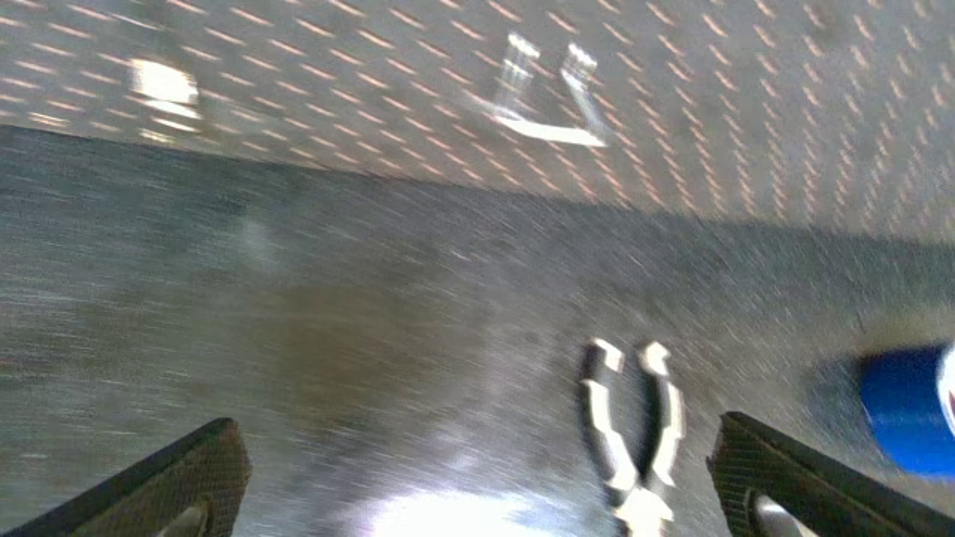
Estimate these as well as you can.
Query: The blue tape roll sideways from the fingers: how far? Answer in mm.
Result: Relative to the jaws, the side-to-side position of the blue tape roll is 279mm right.
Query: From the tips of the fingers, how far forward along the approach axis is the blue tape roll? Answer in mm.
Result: The fingertips would come level with the blue tape roll after a forward move of 199mm.
